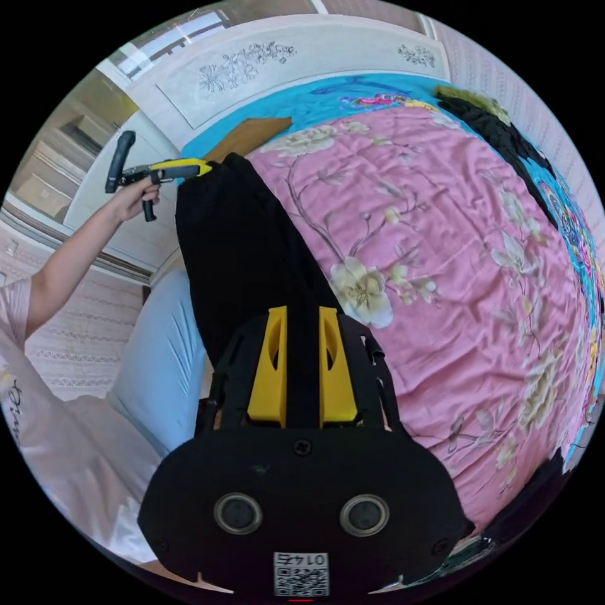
further back: point (184, 249) or point (449, 230) = point (184, 249)
further back: point (304, 328) or point (265, 193) = point (265, 193)
further back: point (225, 330) or point (243, 176) = point (243, 176)
